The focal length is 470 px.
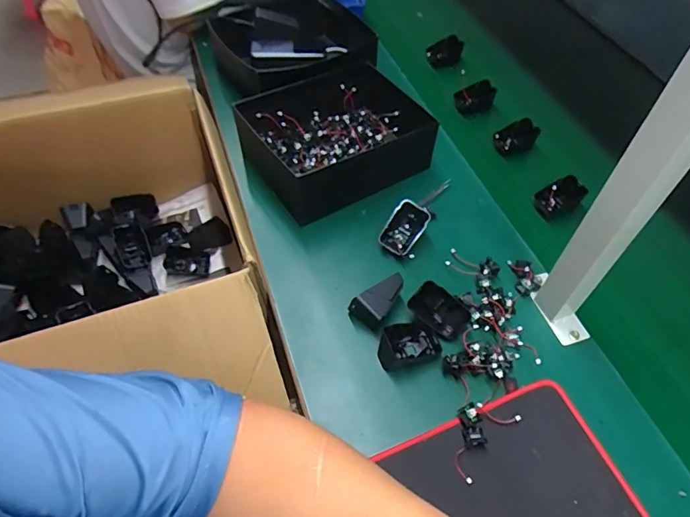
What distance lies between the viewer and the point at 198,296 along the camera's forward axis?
20.09 inches

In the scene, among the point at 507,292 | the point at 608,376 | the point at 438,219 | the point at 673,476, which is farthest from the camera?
the point at 438,219

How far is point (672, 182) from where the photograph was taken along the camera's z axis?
1.222ft

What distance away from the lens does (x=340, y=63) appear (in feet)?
2.33

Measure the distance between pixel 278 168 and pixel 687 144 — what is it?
0.48 metres

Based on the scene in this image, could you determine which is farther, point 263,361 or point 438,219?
point 438,219

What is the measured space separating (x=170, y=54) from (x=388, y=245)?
58.5 cm

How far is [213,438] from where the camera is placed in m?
0.33

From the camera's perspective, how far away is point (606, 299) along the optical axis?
0.61 meters

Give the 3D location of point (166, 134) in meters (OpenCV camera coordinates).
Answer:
(-0.260, -0.183, 0.716)

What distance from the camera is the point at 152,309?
50.0cm

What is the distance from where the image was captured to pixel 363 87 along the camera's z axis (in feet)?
2.42

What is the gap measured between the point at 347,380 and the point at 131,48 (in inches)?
27.57

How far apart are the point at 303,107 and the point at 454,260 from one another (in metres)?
0.33

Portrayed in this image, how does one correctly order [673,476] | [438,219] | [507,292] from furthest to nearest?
[438,219] → [507,292] → [673,476]

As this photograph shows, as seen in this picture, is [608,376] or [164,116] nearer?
[608,376]

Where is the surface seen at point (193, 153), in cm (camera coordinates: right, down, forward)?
(-23.6, -16.5, 75.9)

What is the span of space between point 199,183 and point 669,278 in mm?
733

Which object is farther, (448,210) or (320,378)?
(448,210)

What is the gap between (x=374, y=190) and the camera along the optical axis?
67.8 centimetres

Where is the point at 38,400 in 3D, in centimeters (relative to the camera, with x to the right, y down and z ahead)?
(-16.3, 7.7, 26.7)

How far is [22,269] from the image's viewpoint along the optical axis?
0.71 m

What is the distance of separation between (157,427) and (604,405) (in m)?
0.45
